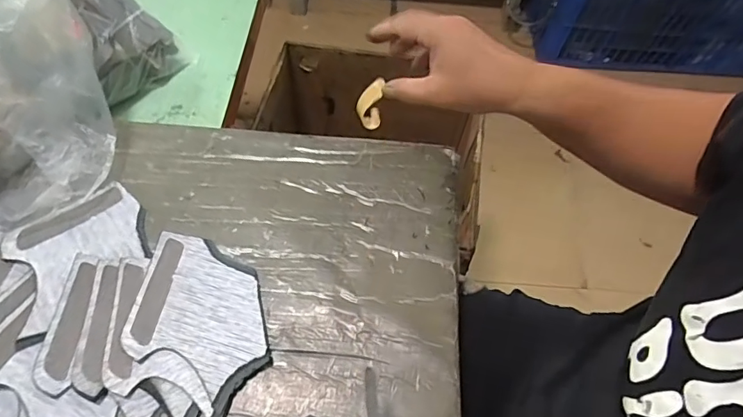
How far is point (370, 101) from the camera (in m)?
0.484
